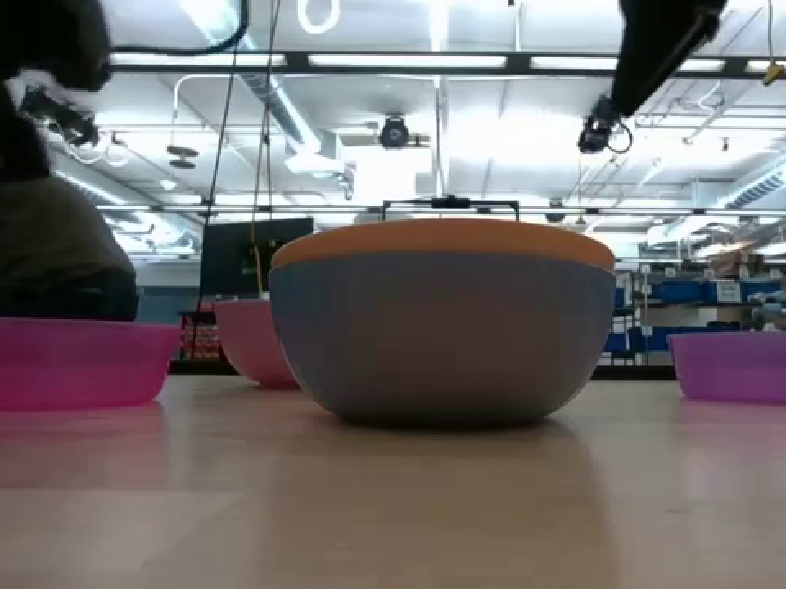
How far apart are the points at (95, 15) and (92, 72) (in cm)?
3.5
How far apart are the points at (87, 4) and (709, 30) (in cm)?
42.9
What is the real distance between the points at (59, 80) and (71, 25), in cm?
4.9
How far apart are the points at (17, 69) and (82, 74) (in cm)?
3.8
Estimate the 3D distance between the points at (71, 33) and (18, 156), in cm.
10.4
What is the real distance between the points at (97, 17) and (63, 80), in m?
0.05
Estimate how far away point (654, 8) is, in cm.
34.4
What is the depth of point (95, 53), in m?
0.34
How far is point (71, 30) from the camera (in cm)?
32.6
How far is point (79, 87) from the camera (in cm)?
36.0
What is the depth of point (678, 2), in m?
0.33
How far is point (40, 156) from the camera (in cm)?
36.1
